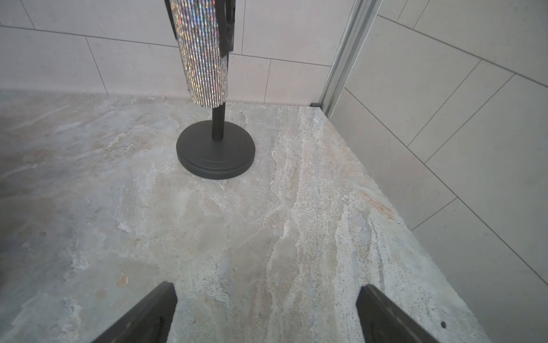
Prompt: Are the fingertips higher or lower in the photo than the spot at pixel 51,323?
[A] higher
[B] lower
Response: [A] higher

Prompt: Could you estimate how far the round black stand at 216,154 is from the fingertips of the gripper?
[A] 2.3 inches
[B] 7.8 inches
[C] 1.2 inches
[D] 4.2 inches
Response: [B] 7.8 inches

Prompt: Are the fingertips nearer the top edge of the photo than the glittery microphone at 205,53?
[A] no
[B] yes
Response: [A] no

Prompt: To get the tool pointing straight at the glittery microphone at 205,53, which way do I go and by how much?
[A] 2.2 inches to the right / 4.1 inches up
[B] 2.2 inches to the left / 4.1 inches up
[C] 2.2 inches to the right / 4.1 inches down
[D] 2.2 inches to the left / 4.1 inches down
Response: [B] 2.2 inches to the left / 4.1 inches up

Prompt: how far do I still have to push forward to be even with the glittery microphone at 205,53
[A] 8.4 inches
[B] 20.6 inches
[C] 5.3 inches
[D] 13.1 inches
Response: [C] 5.3 inches

